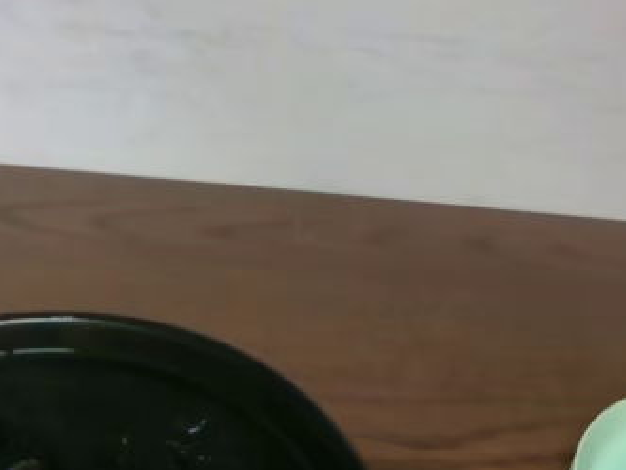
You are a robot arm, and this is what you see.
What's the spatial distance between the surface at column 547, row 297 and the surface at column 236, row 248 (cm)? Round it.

25

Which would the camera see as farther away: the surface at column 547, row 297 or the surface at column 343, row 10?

surface at column 343, row 10

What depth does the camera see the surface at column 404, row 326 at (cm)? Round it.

42

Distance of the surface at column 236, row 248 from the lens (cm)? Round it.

51

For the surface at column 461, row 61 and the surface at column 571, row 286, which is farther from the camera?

surface at column 461, row 61

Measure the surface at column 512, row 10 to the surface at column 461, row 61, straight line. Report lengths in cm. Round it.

6

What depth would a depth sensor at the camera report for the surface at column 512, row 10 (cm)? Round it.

53

